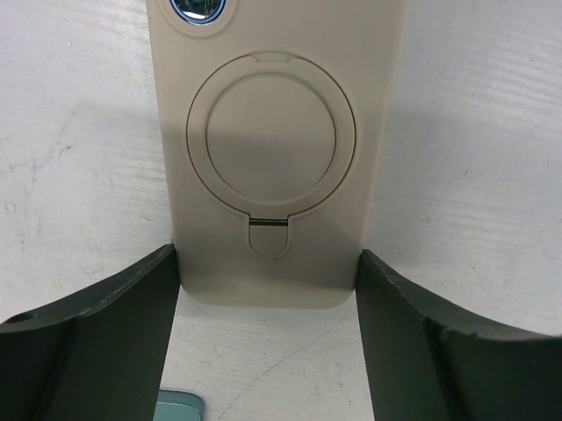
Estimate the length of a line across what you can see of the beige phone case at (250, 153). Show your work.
True size ~ 7.3 cm
Endpoints: (164, 153), (376, 153)
Size in the image = 376 - 164 = 212 px
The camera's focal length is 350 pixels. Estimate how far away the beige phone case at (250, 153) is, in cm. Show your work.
Distance = focal length * true size / size in the image = 350 * 7.3 / 212 = 12.1 cm
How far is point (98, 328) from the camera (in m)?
0.080
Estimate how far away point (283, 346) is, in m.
0.179
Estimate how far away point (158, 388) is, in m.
0.116
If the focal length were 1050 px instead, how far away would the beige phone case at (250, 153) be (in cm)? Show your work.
Distance = focal length * true size / size in the image = 1050 * 7.3 / 212 = 36.2 cm
